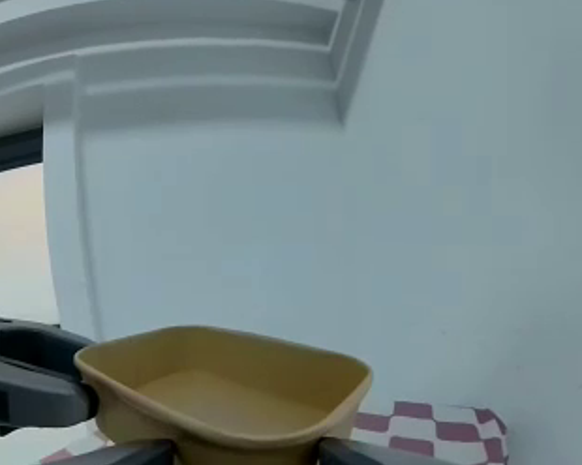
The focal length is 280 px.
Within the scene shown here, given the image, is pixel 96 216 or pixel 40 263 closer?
pixel 96 216

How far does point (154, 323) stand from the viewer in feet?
2.639

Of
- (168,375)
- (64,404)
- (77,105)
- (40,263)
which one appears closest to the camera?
(64,404)

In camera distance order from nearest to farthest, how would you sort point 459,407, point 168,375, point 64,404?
point 64,404 < point 168,375 < point 459,407

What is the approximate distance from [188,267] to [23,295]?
0.782 meters

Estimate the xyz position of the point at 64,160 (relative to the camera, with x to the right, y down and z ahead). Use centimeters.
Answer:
(-67.9, -26.0, 72.9)

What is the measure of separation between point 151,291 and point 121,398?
820mm

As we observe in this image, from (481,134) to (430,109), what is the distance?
0.562ft

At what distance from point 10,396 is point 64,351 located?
0.257 ft

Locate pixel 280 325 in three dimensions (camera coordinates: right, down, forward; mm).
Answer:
(-32, 323, 958)

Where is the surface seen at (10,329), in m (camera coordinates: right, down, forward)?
(-0.200, 0.058, 0.137)

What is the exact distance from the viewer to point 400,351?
841 mm

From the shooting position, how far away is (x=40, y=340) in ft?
0.498

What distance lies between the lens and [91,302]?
716 mm

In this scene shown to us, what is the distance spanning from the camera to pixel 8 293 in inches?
32.51

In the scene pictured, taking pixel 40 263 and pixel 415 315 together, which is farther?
pixel 40 263

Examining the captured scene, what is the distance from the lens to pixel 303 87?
1102mm

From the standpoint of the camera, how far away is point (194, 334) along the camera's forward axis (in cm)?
16.8

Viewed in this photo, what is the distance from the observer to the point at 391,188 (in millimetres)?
892

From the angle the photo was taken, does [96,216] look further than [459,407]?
Yes

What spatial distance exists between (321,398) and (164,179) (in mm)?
898

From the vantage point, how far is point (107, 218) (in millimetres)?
794

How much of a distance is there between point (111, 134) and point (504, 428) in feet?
4.245
